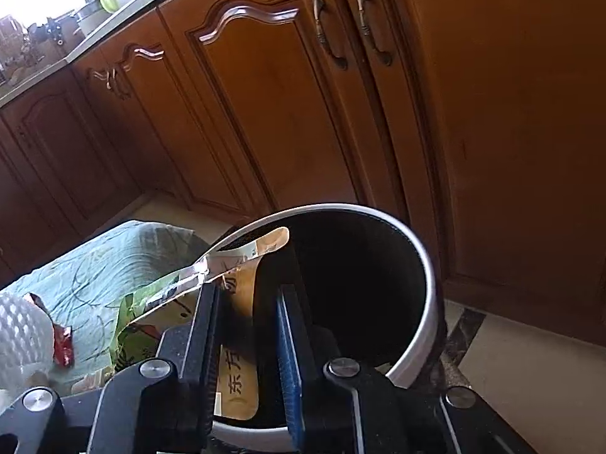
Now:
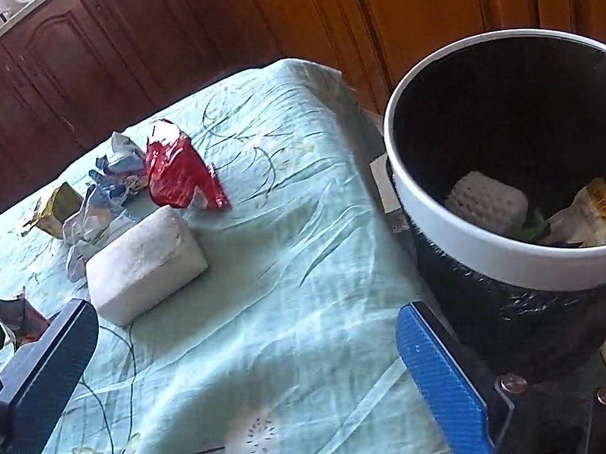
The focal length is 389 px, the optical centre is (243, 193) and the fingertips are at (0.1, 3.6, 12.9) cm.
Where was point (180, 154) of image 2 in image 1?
[37, 326]
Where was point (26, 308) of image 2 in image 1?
out of view
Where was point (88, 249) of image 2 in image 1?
out of view
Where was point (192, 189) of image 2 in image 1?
[48, 350]
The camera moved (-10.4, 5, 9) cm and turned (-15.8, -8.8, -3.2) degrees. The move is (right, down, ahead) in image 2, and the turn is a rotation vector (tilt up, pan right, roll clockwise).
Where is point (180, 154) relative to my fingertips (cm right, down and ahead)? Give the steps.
Match in image 1: (37, 326)
Lens distortion: too large to triangulate
Depth ~ 25.8 cm
Right of the camera = (x - centre x) * depth / focal length = (180 - 243) * 25.8 / 389 = -4.2 cm
Down from the camera = (y - centre y) * depth / focal length = (154 - 193) * 25.8 / 389 = -2.6 cm
Offset = (right, down, depth) - fingertips = (-4.2, -2.6, 25.8) - (0.1, 3.6, 12.9) = (-4.3, -6.2, 12.9) cm
Between the fingers? no
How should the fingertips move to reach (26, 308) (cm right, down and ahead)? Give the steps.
Match in image 1: out of view, so can't triangulate
Depth ~ 25.1 cm
Right of the camera ~ -16.4 cm
Down from the camera ~ 8.7 cm
Offset = (right, down, depth) - fingertips = (-16.4, 8.7, 25.1) - (0.1, 3.6, 12.9) = (-16.5, 5.1, 12.2) cm
Between the fingers? no
